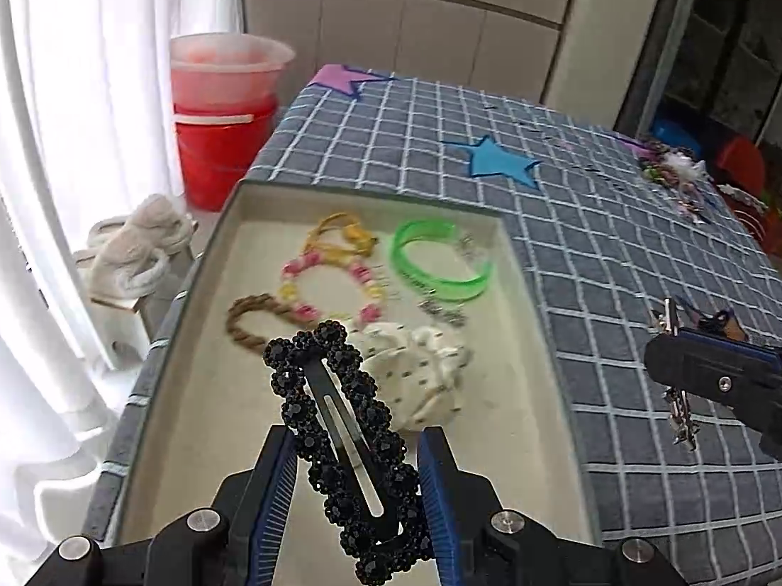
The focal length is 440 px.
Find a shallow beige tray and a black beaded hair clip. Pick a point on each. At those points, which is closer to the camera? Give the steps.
Shallow beige tray: at (216, 406), depth: about 22.7 cm
Black beaded hair clip: at (386, 543), depth: about 11.3 cm
Compare the depths: 11.3 < 22.7
Answer: black beaded hair clip
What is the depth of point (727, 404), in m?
0.108
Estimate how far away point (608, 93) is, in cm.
126.4
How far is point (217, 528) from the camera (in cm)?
7.1
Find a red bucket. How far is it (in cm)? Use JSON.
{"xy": [220, 147], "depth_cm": 108.2}
